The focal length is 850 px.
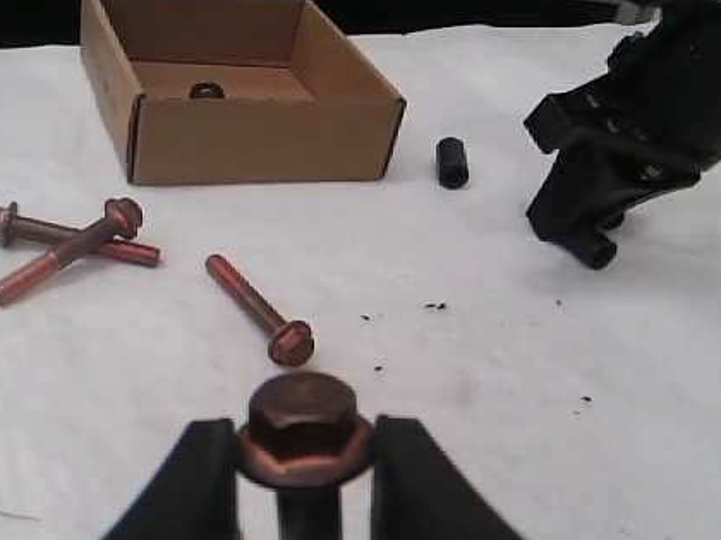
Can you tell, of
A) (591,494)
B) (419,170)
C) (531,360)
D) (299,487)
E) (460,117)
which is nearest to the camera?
(299,487)

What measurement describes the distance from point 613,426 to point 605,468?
0.027m

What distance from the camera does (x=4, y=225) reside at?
345 mm

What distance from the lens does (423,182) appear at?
489 millimetres

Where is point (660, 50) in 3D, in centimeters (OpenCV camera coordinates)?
(13.3, -9.8, 39.0)

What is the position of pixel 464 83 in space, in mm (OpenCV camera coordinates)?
(76, -138, 629)

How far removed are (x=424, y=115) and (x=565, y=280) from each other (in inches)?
7.04

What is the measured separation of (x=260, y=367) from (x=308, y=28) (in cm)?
29.2

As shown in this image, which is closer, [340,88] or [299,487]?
[299,487]

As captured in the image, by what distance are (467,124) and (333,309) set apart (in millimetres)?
242

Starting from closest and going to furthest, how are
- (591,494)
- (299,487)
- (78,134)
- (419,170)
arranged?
(299,487), (591,494), (78,134), (419,170)

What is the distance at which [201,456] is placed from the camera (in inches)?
3.98

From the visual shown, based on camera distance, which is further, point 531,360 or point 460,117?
point 460,117

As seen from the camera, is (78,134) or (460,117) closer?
(78,134)

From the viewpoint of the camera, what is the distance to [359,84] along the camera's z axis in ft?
1.630

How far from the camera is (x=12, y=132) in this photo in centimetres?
42.8

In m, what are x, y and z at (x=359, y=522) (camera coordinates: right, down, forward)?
(-0.001, 0.084, 0.285)

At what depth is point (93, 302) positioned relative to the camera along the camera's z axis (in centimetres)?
33.8

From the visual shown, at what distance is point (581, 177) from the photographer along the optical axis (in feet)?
1.394

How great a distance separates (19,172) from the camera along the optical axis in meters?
0.399

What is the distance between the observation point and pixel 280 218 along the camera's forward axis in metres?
0.423

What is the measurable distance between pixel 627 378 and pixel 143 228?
227 mm

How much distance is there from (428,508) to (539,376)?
0.288 m
